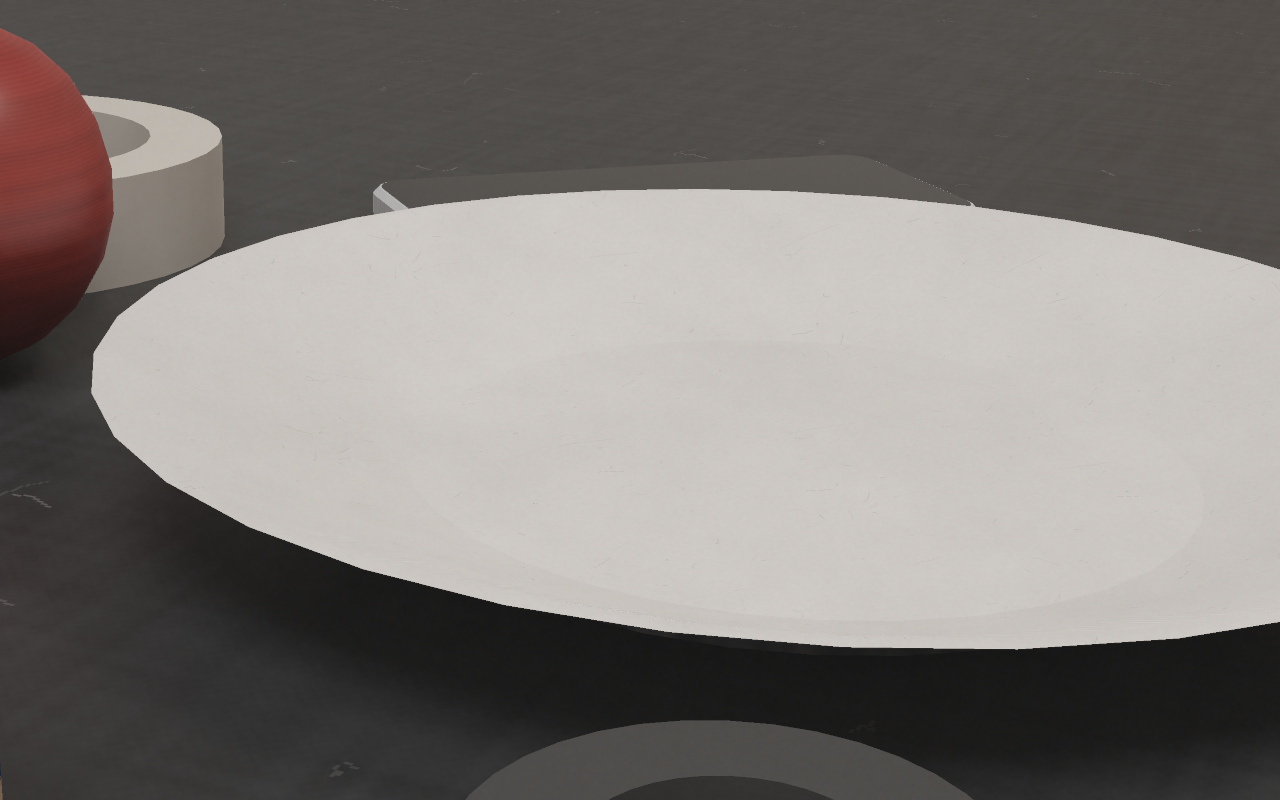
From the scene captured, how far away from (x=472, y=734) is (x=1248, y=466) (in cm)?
15.4

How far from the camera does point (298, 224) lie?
516 mm

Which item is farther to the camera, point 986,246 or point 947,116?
point 947,116

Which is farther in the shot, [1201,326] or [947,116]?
[947,116]

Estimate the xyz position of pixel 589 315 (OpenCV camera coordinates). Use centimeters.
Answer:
(-1.0, -1.7, 42.4)

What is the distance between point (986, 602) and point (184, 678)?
0.113 m

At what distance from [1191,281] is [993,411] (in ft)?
0.200

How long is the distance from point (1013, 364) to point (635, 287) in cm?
7.9

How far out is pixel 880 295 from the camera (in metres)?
0.437

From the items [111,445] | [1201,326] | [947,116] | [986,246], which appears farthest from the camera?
[947,116]

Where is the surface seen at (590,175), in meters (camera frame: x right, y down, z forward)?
(-0.013, -0.057, 0.541)

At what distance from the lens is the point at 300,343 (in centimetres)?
38.0

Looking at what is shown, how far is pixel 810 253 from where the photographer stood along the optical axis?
44.8cm

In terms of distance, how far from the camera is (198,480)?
11.40 inches

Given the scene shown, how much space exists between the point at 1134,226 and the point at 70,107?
0.922 feet

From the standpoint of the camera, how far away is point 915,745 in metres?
0.272

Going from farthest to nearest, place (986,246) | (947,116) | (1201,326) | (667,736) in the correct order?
(947,116)
(986,246)
(1201,326)
(667,736)

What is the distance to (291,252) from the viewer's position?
40.7 centimetres

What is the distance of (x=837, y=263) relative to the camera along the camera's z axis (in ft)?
1.460

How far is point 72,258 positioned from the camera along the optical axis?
0.385 metres

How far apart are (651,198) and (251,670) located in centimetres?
19.8

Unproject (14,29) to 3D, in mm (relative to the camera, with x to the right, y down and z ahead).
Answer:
(-228, -135, 773)

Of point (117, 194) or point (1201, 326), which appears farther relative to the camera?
point (117, 194)
